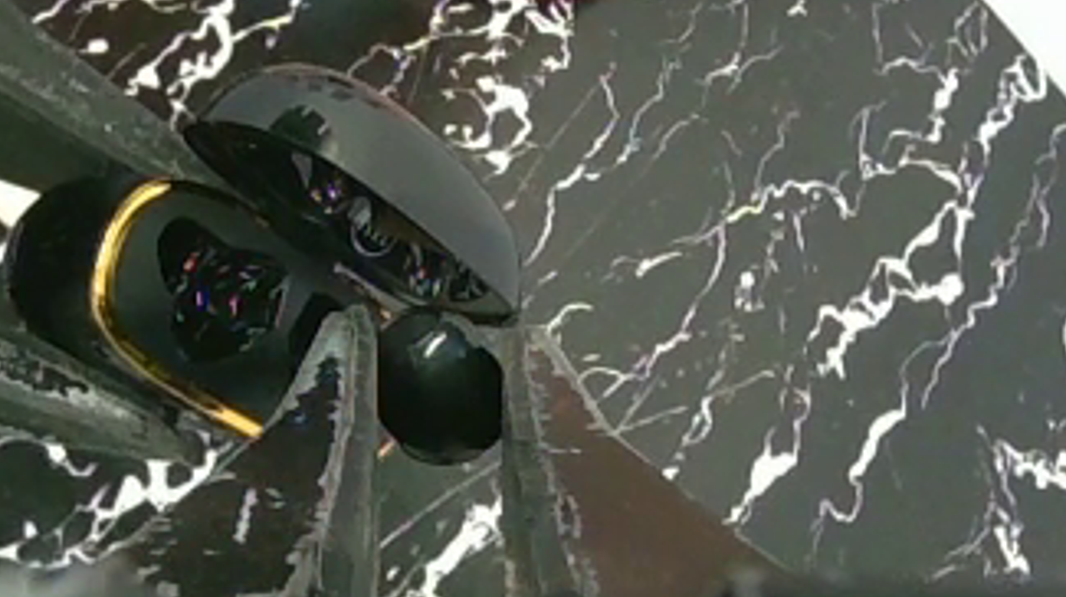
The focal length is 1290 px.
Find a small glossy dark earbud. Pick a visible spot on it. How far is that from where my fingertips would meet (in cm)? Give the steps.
Where the fingertips would meet: pixel (443, 355), depth ≈ 14.9 cm
Small glossy dark earbud: pixel (441, 385), depth ≈ 14.2 cm
Forward = object depth - fingertip depth = 14.2 - 14.9 = -0.7 cm
Right of the fingertips ≈ 0.0 cm
Down from the fingertips ≈ 0.2 cm
Distance = sqrt(forward^2 + right^2 + down^2) = sqrt((-0.7)^2 + 0.0^2 + 0.2^2) = 0.7 cm
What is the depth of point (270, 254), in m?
0.152
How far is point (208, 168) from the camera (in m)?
0.151
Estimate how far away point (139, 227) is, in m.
0.141
